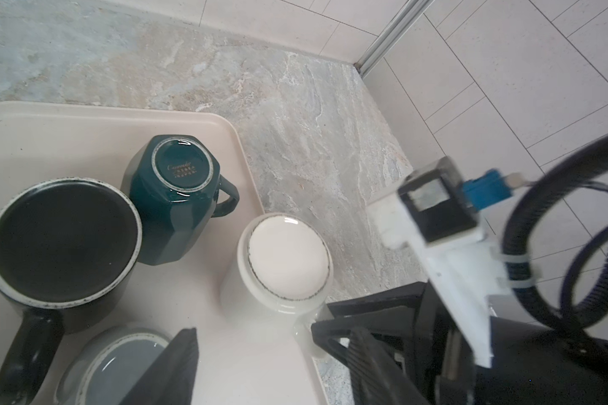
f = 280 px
distance left right from fingers to the black mug seen at x=63, y=243 (cm)? left: 12.7
From the wrist camera, does the dark teal mug seen at x=173, y=183 show up left or right of the gripper? left
Suppose you drive the end effector forward by 13 centimeters. Would you still come up short of the black mug seen at x=63, y=243? Reply YES or NO. NO.
How far forward must the end effector still travel before its fingertips draw even with the dark teal mug seen at x=173, y=183 (cm)? Number only. 11.6
